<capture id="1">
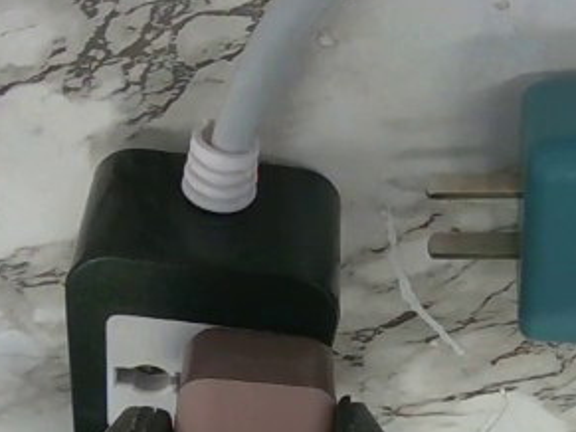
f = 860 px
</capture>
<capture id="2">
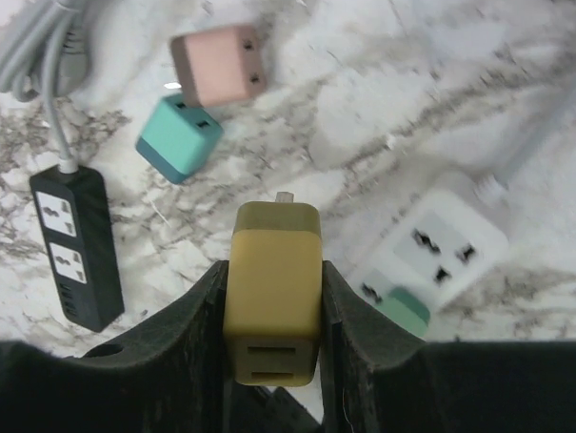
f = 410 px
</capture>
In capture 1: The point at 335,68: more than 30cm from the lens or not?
no
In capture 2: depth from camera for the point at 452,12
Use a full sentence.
The camera is separated from the point at 452,12 by 19.8cm.
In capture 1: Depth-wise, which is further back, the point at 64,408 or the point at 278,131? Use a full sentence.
As for the point at 64,408 and the point at 278,131, the farther away is the point at 64,408.
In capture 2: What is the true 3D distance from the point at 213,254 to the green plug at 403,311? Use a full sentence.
In the real scene, the point at 213,254 and the green plug at 403,311 are separated by 15.5cm, point to point.
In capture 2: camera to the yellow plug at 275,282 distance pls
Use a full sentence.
The range from the camera to the yellow plug at 275,282 is 11.8cm.
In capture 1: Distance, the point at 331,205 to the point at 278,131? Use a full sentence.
As the crow flies, the point at 331,205 to the point at 278,131 is 1.7cm.
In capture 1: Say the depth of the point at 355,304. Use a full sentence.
Along the camera's viewing axis, the point at 355,304 is 18.8cm out.
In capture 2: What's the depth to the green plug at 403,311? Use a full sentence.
Measured from the camera, the green plug at 403,311 is 25.8cm away.
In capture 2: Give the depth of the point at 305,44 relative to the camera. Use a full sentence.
The point at 305,44 lies at roughly 23.1cm from the camera.
